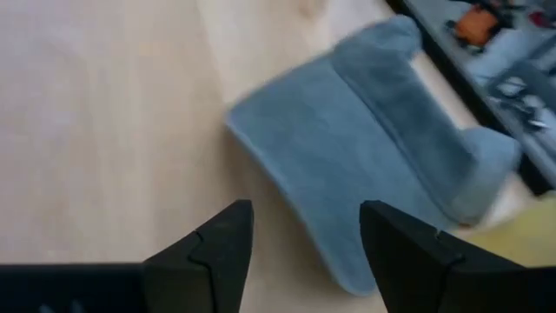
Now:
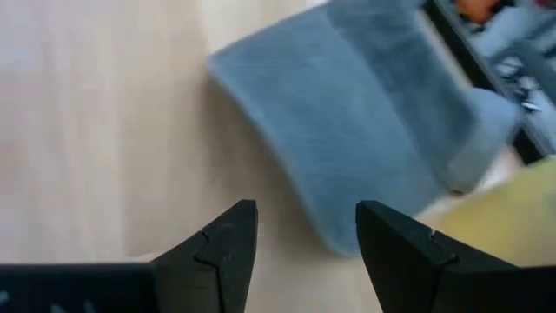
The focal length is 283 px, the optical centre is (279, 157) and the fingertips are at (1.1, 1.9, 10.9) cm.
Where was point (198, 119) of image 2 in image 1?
[217, 168]
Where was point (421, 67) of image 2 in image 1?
[422, 114]
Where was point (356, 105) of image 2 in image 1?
[361, 151]
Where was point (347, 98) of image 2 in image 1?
[353, 145]
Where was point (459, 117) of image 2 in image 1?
[460, 156]
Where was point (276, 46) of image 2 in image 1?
[286, 100]
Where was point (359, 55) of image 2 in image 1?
[361, 102]
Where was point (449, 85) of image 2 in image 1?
[449, 129]
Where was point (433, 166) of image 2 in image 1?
[439, 203]
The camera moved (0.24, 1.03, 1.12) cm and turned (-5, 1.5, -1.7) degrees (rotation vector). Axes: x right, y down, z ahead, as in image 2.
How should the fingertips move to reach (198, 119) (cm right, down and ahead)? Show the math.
In image 1: (217, 168)
Lens distortion: small
Without the rotation = (217, 168) rotated by (5, -1.5, 1.7) degrees = (209, 141)
Disparity in y = 141 - 119 = 22 px
Pixels from centre = 141 - 157 = -16 px
Depth = (focal length * move down - pixels from centre * move ahead) / disparity = (283 * 1.03 - (-16) * 1.12) / 22 = (291.49 - (-17.92)) / 22 = 309.41 / 22 = 14.1 cm
Right of the camera = (x - centre x) * depth / focal length = (198 - 279) * 14.1 / 283 = -4.0 cm
Down from the camera = (y - centre y) * depth / focal length = (119 - 157) * 14.1 / 283 = -1.9 cm
From the fingertips = (right, down, depth) - fingertips = (-4.0, -1.9, 14.1) - (1.1, 1.9, 10.9) = (-5.1, -3.8, 3.2) cm
Is that point where the fingertips would close? no
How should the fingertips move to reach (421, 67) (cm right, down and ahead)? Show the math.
In image 1: (422, 114)
Lens distortion: small
Without the rotation = (422, 114) rotated by (5, -1.5, 1.7) degrees = (417, 93)
Disparity in y = 93 - 67 = 26 px
Pixels from centre = 93 - 157 = -64 px
Depth = (focal length * move down - pixels from centre * move ahead) / disparity = (283 * 1.03 - (-64) * 1.12) / 26 = (291.49 - (-71.68)) / 26 = 363.17 / 26 = 14.0 cm
Right of the camera = (x - centre x) * depth / focal length = (421 - 279) * 14.0 / 283 = 7.0 cm
Down from the camera = (y - centre y) * depth / focal length = (67 - 157) * 14.0 / 283 = -4.5 cm
From the fingertips = (right, down, depth) - fingertips = (7.0, -4.5, 14.0) - (1.1, 1.9, 10.9) = (5.9, -6.4, 3.1) cm
Is that point where the fingertips would close? no
